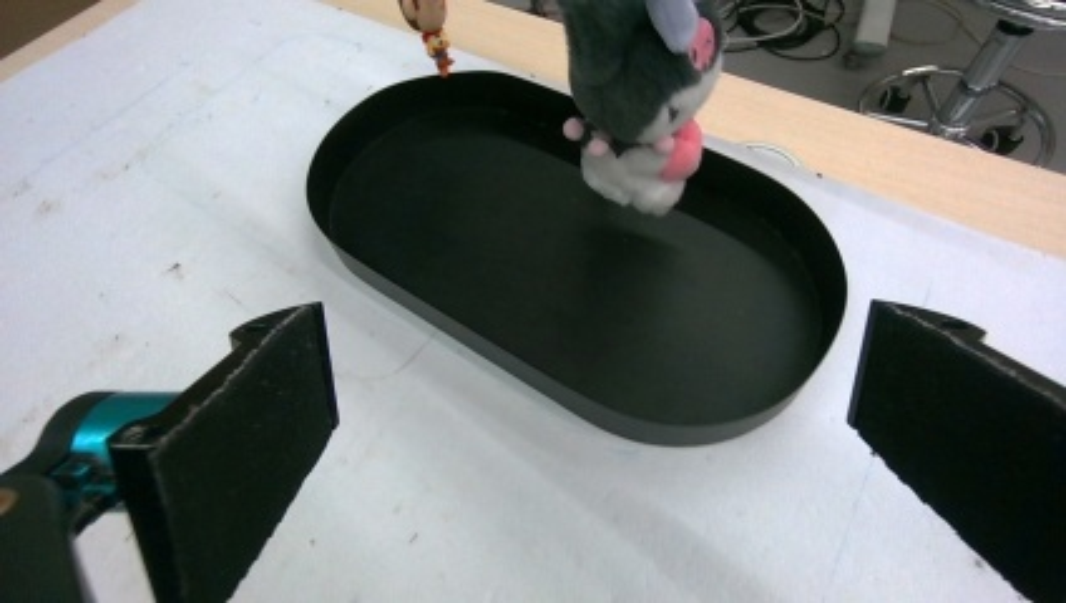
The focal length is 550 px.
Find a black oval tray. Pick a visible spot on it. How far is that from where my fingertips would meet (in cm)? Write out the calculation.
Where the fingertips would meet: pixel (575, 332), depth ≈ 11.2 cm
Black oval tray: pixel (659, 320), depth ≈ 27.2 cm
Ahead = object depth - fingertip depth = 27.2 - 11.2 = 16.0 cm
Right of the fingertips ≈ 5.4 cm
Down from the fingertips ≈ 0.3 cm
Straight-line distance = sqrt(ahead^2 + right^2 + down^2) = sqrt(16.0^2 + 5.4^2 + 0.3^2) = 16.9 cm
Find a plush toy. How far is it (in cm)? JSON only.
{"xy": [644, 43], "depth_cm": 20.5}
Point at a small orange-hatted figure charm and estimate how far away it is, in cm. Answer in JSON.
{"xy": [431, 28], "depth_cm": 28.7}
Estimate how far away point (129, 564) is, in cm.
23.7
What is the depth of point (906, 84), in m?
1.107
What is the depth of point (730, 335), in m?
0.264
